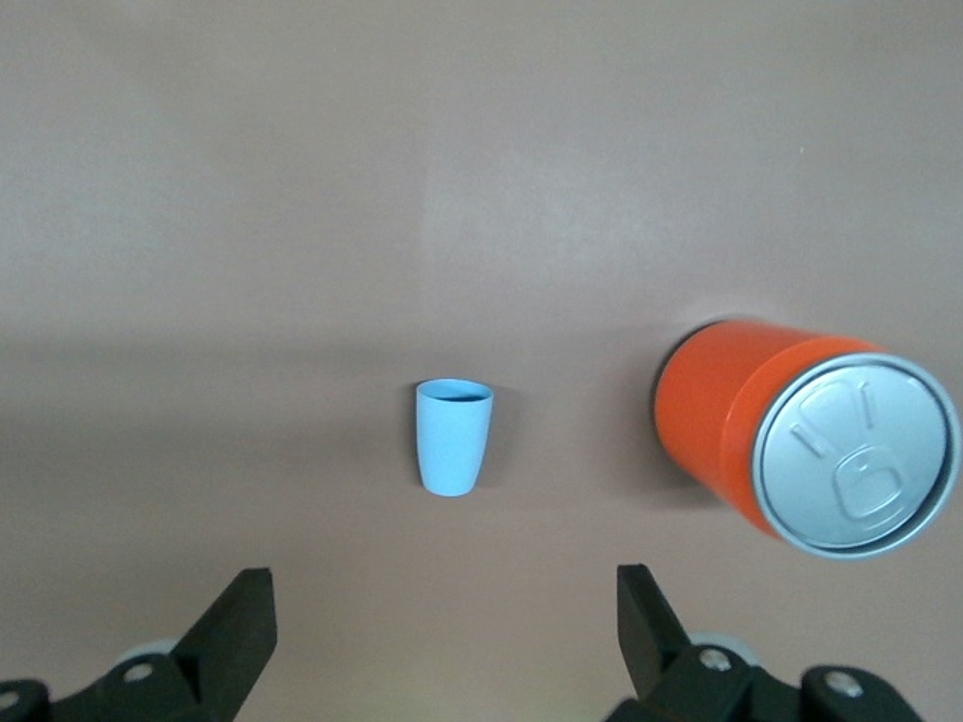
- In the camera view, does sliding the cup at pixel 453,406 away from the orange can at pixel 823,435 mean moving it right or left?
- Left.
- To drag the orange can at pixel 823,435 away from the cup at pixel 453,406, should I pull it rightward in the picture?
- Yes.
